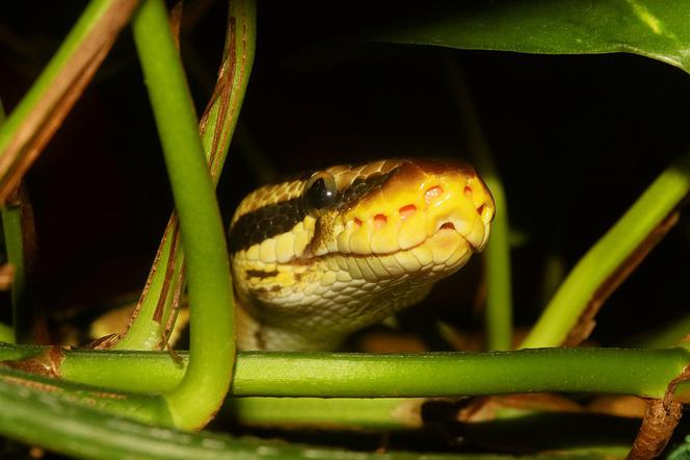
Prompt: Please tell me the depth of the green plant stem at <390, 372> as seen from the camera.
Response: Around 15cm.

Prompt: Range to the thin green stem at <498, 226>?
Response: Around 21cm.

